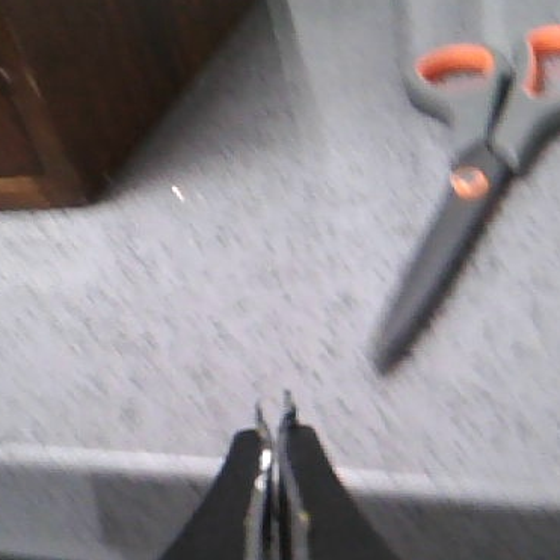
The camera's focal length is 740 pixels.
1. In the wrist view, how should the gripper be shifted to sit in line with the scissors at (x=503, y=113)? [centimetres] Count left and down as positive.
-8.4, -3.3
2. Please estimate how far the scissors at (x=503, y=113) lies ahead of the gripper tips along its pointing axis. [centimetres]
17.0
